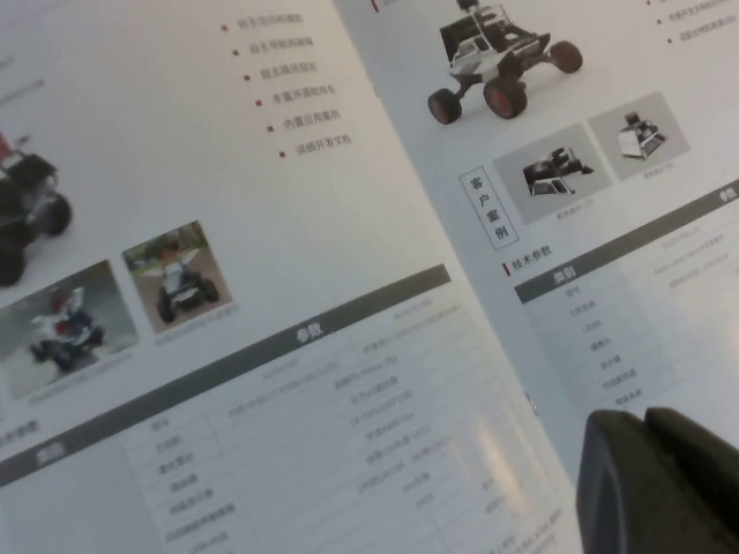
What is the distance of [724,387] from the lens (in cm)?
29.5

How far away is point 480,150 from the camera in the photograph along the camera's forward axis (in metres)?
0.289

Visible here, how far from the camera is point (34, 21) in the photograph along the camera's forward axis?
26.5cm

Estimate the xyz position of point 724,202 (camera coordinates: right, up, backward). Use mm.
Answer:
(159, 37, -310)

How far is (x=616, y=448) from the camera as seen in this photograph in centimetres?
9.6

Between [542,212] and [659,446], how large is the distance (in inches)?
8.06

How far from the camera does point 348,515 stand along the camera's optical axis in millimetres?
239

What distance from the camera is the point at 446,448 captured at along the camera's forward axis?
25.2cm

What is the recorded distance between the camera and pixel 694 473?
0.091 metres

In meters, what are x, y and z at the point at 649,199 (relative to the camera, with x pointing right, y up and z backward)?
(0.125, 0.039, -0.308)

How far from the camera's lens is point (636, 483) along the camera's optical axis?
0.086 metres

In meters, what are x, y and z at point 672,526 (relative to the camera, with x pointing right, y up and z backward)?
(0.034, -0.026, -0.077)

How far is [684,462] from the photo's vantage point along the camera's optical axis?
0.093m

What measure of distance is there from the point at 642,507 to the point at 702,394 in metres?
0.238
